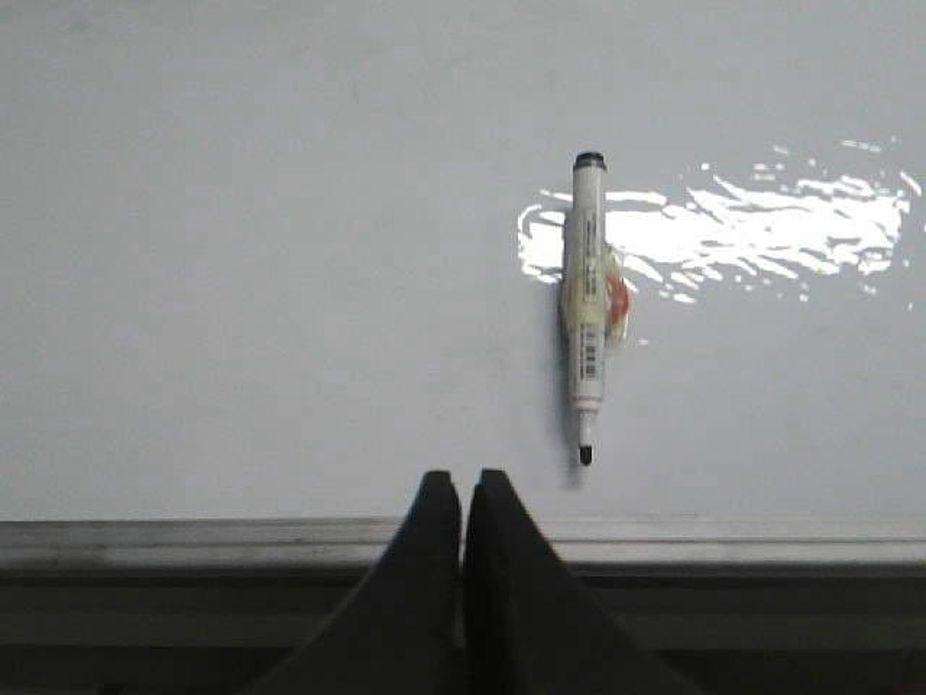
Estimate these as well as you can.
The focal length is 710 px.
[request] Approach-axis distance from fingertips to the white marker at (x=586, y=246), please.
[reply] Something like 21.0 cm.
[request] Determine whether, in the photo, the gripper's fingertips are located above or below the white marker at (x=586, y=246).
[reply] The gripper's fingertips appear below the white marker at (x=586, y=246) in the photo.
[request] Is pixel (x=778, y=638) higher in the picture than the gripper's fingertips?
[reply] No.
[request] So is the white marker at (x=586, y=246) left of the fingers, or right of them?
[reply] Right.
